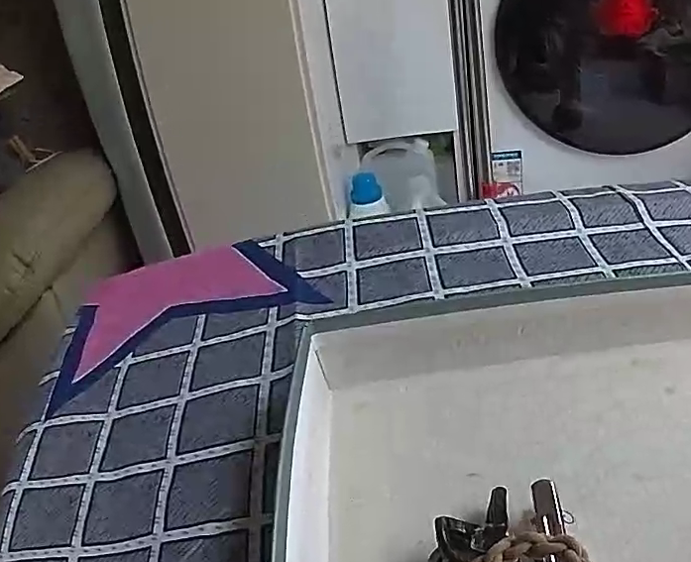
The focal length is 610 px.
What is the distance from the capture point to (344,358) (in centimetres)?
24.8

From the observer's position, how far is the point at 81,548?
0.734 feet

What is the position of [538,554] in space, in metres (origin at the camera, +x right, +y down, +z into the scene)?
(0.052, 0.075, 0.150)

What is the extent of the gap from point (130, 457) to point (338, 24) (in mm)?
1067

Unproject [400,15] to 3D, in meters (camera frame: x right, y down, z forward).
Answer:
(0.078, -0.524, 1.126)

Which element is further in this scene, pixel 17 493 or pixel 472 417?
pixel 17 493

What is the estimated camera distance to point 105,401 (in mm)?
299

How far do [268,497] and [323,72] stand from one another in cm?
98.1

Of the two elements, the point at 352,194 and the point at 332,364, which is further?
the point at 352,194

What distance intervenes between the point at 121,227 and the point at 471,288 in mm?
936

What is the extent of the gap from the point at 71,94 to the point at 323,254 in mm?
884

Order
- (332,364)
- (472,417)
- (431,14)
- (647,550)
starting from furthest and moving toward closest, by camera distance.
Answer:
(431,14), (332,364), (472,417), (647,550)

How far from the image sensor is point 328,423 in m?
0.237

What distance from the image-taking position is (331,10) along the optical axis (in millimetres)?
1134

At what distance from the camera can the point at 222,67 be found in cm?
89.5

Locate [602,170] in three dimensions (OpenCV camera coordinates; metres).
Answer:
(0.526, -0.249, 1.205)

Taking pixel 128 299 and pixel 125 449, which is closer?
pixel 125 449

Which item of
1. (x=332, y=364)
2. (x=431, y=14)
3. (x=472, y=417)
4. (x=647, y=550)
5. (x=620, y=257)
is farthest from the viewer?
(x=431, y=14)

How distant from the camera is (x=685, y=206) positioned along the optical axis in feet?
1.084

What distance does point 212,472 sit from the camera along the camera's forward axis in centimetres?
23.9

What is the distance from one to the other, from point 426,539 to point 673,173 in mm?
1250

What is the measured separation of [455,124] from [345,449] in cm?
110.5

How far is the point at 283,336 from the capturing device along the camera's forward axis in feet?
0.995
